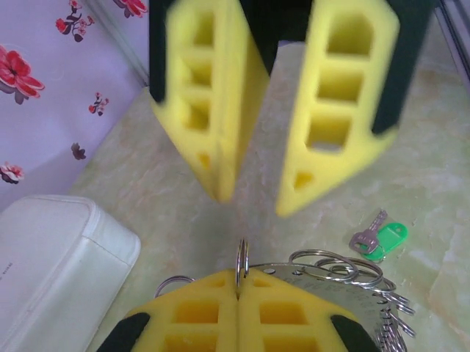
You're trying to reach the green key @ (381, 238). Move left or right?
Right

From this vantage point, how far off is the green key @ (381, 238) in inches?
10.8 inches

